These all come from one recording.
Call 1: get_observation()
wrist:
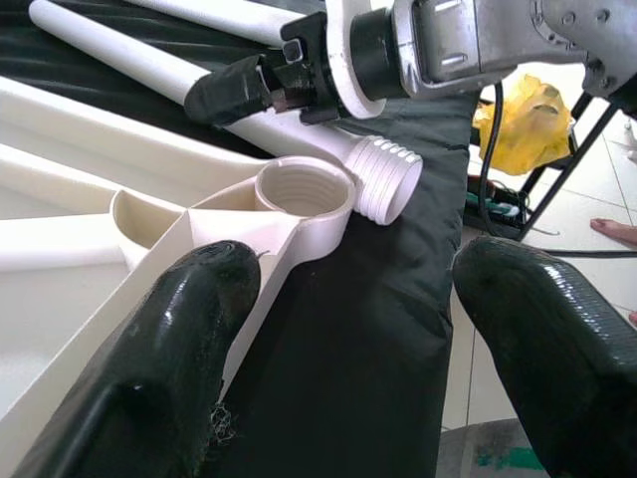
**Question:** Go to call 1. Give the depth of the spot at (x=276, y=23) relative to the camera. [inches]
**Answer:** 16.2

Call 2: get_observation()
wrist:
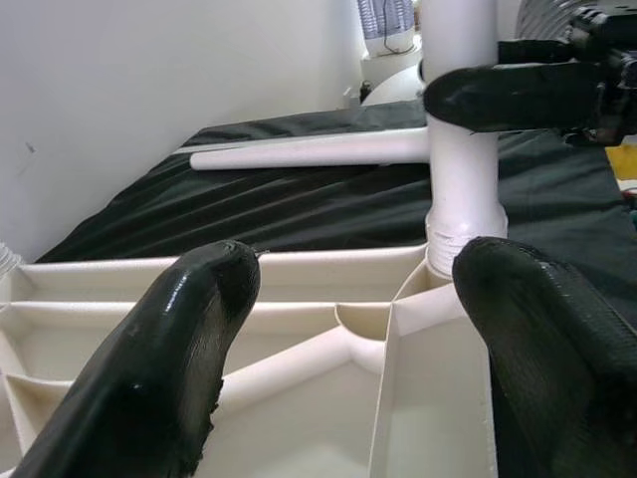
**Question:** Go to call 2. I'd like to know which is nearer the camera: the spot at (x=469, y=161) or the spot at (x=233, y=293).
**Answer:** spot at (x=233, y=293)

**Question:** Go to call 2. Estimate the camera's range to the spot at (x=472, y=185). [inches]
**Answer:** 10.0

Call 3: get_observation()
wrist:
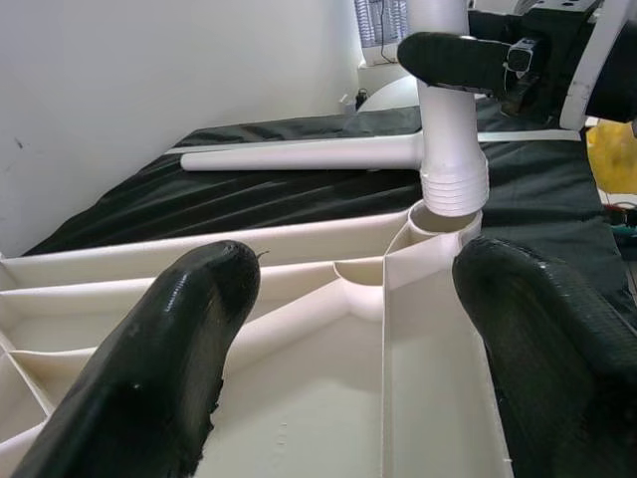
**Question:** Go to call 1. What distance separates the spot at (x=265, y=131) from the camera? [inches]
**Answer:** 12.2

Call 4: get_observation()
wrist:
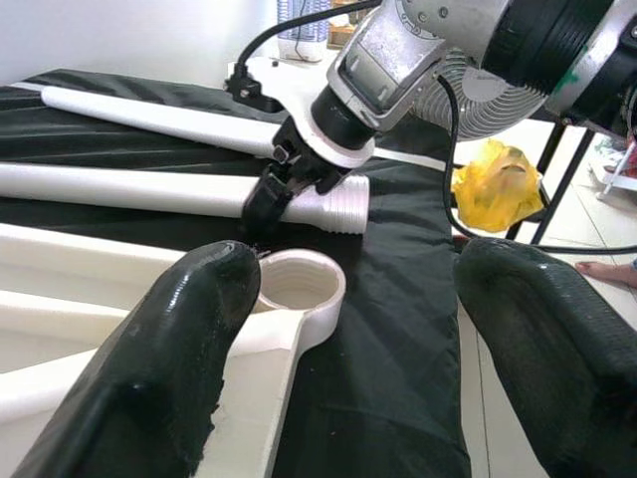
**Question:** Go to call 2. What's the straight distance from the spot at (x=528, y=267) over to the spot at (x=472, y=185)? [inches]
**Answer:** 7.6

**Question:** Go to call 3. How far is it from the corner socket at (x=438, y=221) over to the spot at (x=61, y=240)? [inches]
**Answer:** 20.0

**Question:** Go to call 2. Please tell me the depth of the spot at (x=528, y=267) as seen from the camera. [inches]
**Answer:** 2.9

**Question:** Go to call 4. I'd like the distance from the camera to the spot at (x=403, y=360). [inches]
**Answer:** 10.8

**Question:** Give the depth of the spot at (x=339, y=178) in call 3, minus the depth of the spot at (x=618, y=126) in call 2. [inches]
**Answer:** 13.0

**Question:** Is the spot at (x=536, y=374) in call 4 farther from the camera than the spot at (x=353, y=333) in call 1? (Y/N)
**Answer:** N.

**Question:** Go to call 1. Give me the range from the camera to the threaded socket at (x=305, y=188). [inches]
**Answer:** 10.7

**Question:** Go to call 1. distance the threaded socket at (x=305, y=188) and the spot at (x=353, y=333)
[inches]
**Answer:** 4.0

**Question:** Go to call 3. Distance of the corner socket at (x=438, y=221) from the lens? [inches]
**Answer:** 12.8

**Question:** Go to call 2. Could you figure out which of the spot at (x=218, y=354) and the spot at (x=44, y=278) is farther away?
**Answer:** spot at (x=44, y=278)

